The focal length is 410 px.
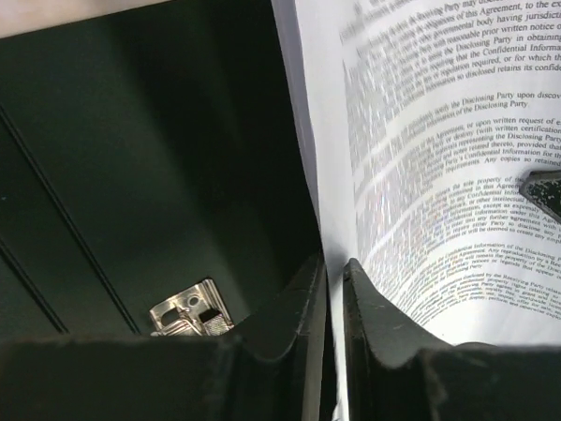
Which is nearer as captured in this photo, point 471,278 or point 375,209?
point 375,209

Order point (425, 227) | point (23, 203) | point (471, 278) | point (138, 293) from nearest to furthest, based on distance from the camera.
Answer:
1. point (23, 203)
2. point (138, 293)
3. point (425, 227)
4. point (471, 278)

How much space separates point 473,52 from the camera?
0.160 meters

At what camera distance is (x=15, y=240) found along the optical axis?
5.62 inches

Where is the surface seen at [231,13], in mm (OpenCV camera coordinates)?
(-18, -73, 154)

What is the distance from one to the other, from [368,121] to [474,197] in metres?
0.088

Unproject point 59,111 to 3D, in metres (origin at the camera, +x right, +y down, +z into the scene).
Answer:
(-0.070, -0.032, 0.139)

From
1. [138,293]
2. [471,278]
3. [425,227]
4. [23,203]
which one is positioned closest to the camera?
[23,203]

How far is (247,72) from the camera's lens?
16.3 centimetres

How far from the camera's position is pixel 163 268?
169 mm

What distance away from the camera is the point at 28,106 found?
0.442 feet

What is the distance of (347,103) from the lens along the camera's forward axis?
13.8 cm

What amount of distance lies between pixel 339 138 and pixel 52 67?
0.301 feet

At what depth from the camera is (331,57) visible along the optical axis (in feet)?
0.405

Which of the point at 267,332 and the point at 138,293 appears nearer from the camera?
the point at 267,332

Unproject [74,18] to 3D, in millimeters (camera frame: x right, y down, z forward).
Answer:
(-63, -59, 133)

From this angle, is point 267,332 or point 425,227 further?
point 425,227

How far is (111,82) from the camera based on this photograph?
14.3cm

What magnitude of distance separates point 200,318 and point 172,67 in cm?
10.3

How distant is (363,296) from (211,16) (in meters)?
0.115

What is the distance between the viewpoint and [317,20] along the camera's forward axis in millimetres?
116

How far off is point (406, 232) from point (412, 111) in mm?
59

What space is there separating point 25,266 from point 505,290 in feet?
0.799
